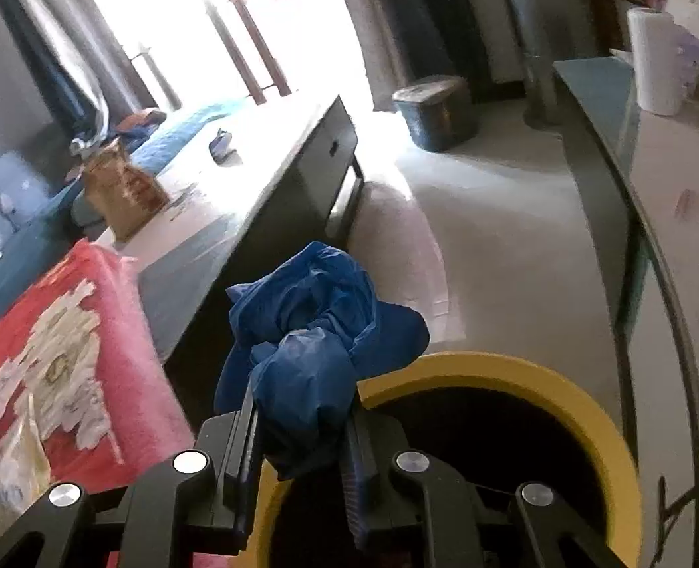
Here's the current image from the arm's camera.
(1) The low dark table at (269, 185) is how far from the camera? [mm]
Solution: 903
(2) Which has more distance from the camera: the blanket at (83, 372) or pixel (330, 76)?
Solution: pixel (330, 76)
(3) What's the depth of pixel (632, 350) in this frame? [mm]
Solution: 537
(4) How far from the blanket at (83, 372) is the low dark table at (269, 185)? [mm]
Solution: 655
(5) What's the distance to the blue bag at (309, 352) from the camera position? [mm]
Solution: 105
